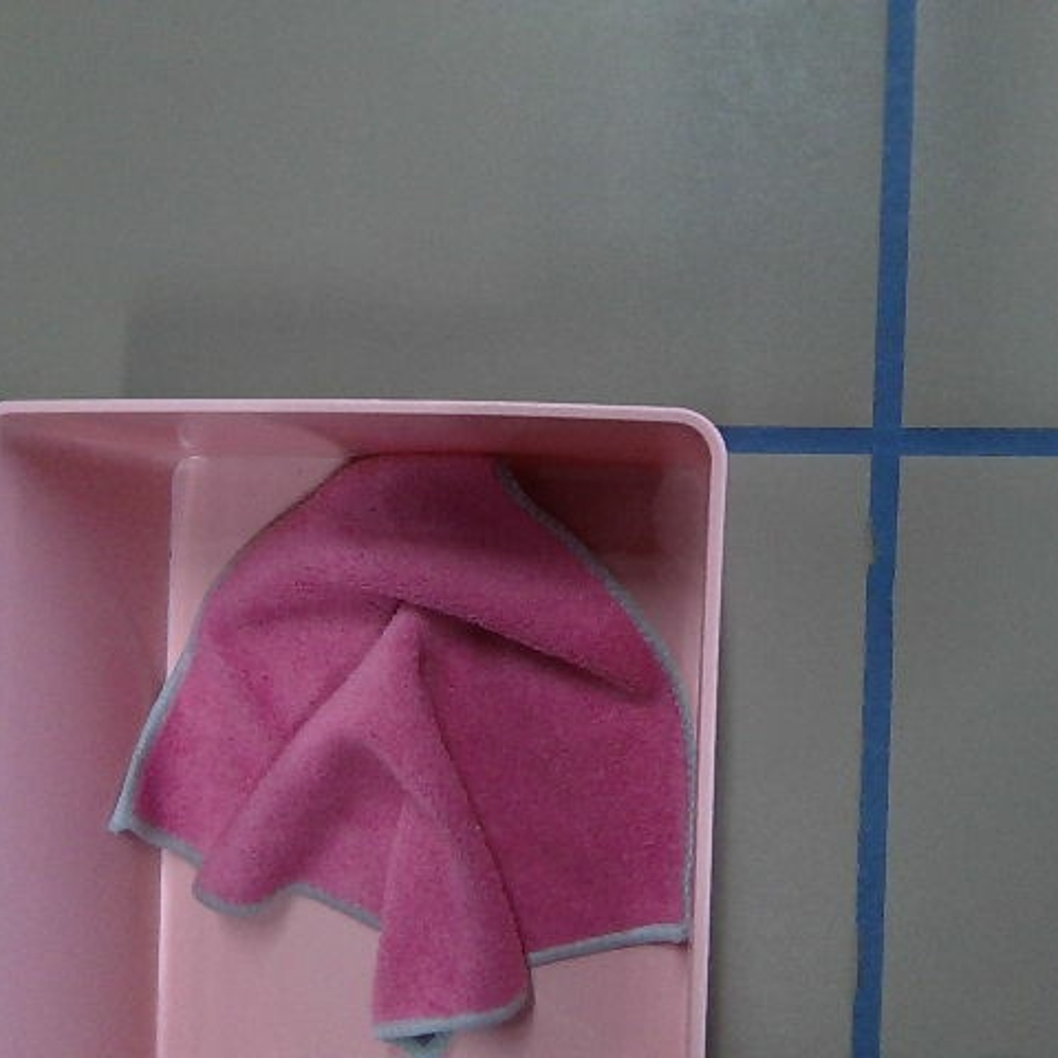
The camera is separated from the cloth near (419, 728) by 0.376 m.
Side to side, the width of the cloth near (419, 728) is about 0.228 m.
